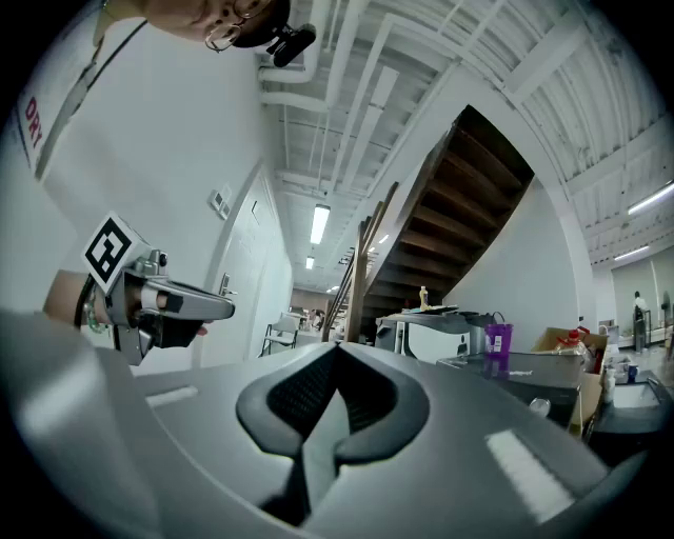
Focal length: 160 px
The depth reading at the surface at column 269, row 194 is 1.54 meters.
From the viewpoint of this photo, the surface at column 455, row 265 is 1.88 meters away.
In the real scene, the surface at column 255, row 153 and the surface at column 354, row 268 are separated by 1.69 meters, point to point.
